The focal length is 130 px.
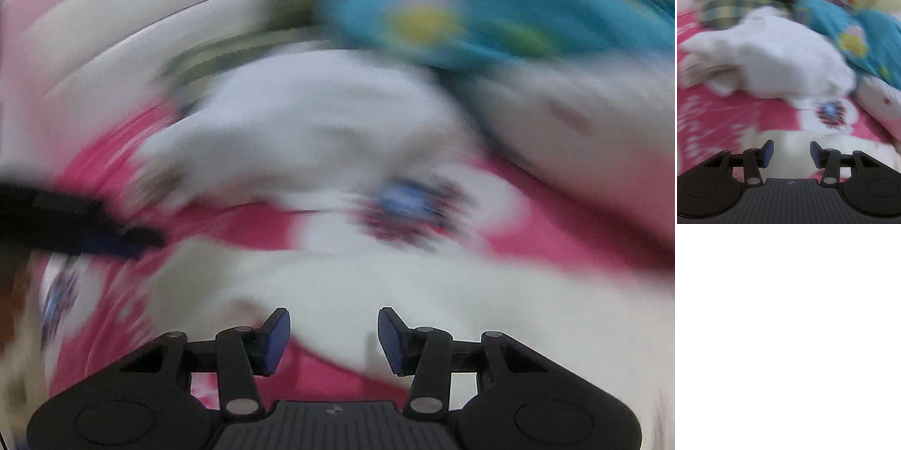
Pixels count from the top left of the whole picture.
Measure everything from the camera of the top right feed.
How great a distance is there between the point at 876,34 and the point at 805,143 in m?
0.427

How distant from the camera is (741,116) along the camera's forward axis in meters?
0.257

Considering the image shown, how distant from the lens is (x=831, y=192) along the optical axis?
0.053 metres

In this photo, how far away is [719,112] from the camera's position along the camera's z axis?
241 mm

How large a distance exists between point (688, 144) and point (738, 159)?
180 millimetres

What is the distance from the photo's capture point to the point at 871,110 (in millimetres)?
392

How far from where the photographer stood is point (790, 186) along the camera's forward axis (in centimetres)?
6.0

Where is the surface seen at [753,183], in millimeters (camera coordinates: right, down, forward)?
(-20, 39, 61)

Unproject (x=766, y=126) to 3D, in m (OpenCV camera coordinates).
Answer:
(-0.048, 0.030, 0.267)

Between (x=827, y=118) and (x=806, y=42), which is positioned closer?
(x=806, y=42)

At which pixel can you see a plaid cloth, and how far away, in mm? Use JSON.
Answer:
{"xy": [722, 13], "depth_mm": 318}

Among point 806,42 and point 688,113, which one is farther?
point 806,42

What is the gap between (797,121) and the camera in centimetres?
30.3

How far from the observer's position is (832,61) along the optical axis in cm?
26.5

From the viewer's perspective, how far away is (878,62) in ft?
1.021

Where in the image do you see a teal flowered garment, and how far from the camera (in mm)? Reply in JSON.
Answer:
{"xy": [877, 45], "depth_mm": 305}

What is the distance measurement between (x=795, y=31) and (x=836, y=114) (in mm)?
265

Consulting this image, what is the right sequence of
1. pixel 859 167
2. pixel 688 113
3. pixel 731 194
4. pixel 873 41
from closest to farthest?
pixel 731 194 < pixel 859 167 < pixel 688 113 < pixel 873 41

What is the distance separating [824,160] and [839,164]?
20 mm

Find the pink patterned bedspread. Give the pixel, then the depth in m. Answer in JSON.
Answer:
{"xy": [710, 112], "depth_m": 0.231}

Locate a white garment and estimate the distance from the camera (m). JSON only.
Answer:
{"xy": [770, 65], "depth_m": 0.234}
